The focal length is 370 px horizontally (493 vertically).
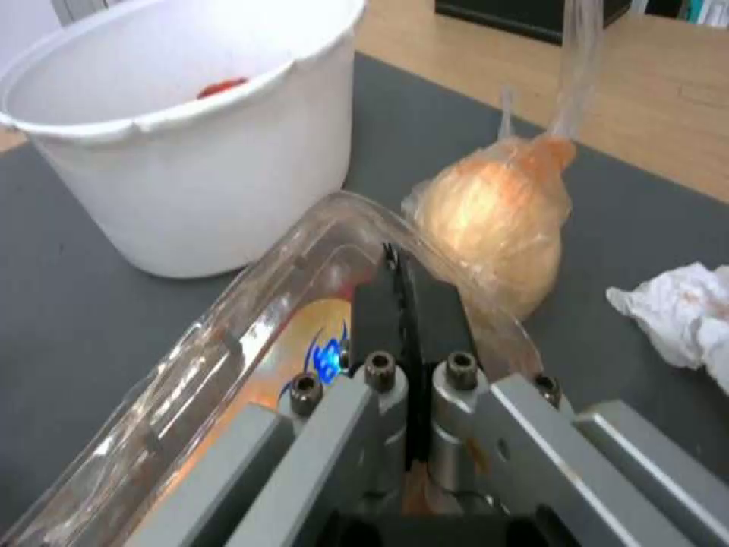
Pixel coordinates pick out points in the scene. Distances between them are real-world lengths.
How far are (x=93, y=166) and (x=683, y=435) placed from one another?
0.957 feet

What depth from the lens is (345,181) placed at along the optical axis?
0.969ft

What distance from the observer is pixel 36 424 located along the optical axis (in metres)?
0.193

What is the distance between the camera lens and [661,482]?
62 millimetres

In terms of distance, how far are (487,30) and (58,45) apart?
43.7 centimetres

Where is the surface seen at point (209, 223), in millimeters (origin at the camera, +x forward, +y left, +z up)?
(216, 91, 21)

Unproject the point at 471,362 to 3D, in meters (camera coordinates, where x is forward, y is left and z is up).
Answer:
(0.093, -0.027, -0.017)

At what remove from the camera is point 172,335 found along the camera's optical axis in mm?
213

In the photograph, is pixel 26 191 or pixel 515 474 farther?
pixel 26 191

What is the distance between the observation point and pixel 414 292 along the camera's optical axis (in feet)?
0.383

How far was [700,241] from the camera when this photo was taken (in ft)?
0.705

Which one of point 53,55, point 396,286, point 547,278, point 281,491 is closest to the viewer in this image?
point 281,491

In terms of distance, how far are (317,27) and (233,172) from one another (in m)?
0.168

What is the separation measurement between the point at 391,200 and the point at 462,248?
10.1cm

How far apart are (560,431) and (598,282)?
0.170 metres

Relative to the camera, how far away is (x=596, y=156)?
0.273 metres

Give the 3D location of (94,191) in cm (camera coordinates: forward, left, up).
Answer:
(20.0, 14.7, 3.3)

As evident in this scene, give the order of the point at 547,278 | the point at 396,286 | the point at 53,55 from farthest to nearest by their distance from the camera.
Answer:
the point at 53,55 → the point at 547,278 → the point at 396,286

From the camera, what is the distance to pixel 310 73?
0.204 meters

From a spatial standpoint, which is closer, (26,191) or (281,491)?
(281,491)

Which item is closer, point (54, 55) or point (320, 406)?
point (320, 406)

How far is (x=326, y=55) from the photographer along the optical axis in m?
0.209

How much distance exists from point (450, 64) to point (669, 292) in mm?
305
